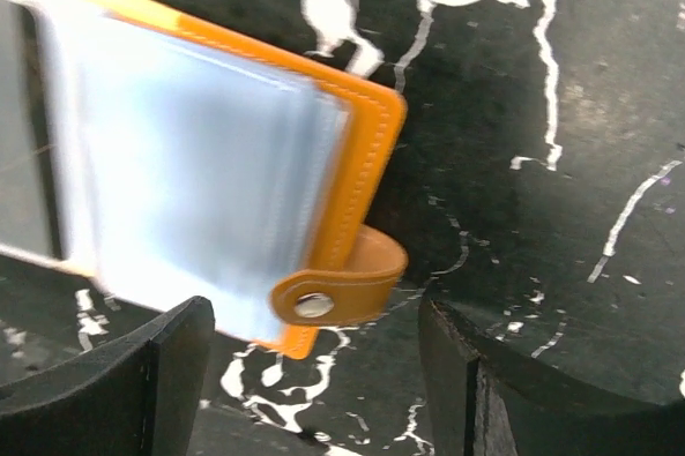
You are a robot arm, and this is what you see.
Query: Is my end effector aligned on the card holder seen at (195, 184) inside 1.3 in? Write 1 for yes and 0 for no.
Result: 0
Query: how far is the card holder seen at (195, 184) in front of gripper along the direction its pointing
Tell me briefly.
Result: 0.8 in or so.
